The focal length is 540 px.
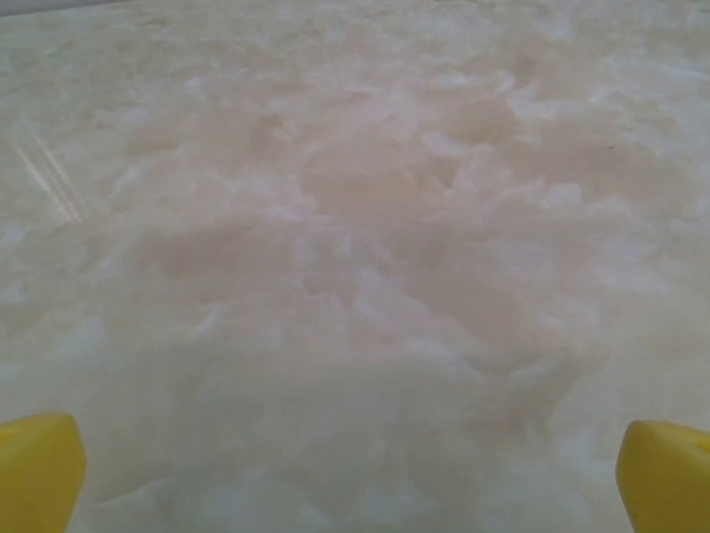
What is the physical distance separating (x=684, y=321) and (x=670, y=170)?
0.080 metres

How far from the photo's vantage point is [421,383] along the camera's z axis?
184 millimetres

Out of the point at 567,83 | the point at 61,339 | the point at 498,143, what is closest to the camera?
the point at 61,339

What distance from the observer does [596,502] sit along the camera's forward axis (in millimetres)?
155

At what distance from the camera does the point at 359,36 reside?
0.335m

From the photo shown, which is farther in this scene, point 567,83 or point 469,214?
point 567,83

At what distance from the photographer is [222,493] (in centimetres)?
16.7

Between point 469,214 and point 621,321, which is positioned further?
point 469,214

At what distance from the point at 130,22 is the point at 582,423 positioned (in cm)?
38.8

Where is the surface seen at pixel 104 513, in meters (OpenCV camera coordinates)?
(-0.077, 0.076, 0.167)

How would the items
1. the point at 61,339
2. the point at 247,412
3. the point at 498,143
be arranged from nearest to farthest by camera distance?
1. the point at 247,412
2. the point at 61,339
3. the point at 498,143

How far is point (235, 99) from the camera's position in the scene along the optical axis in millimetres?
303

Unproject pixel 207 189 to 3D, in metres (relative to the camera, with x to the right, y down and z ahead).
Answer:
(-0.071, -0.037, 0.257)

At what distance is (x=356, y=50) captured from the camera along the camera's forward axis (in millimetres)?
324

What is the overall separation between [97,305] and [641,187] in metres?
0.232

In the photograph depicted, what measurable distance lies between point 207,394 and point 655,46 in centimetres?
29.3

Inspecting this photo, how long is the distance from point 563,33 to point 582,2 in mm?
42

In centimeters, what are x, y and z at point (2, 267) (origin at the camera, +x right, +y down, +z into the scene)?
(-15.9, 0.1, 23.9)

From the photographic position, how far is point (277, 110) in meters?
0.292

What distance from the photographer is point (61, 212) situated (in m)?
0.258

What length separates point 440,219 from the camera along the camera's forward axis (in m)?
0.229

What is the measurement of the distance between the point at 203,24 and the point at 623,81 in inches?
10.67

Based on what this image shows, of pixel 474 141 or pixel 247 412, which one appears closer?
pixel 247 412
